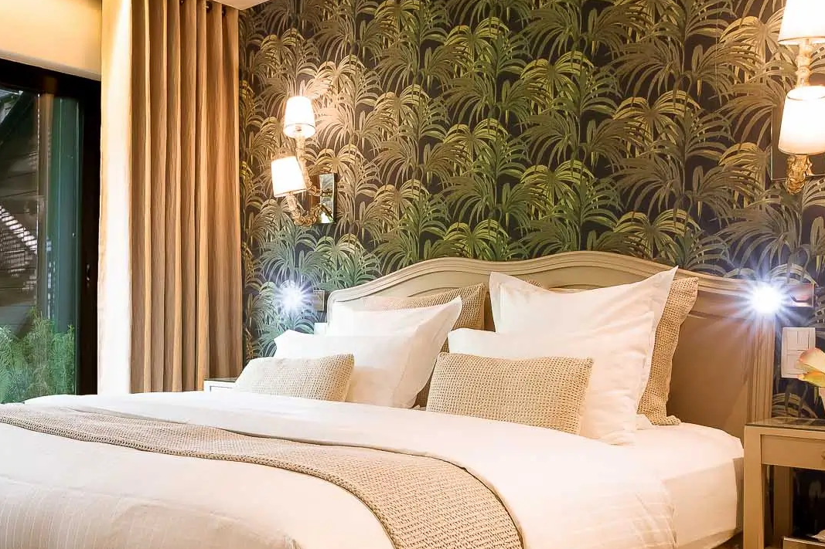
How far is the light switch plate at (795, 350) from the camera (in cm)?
283.8
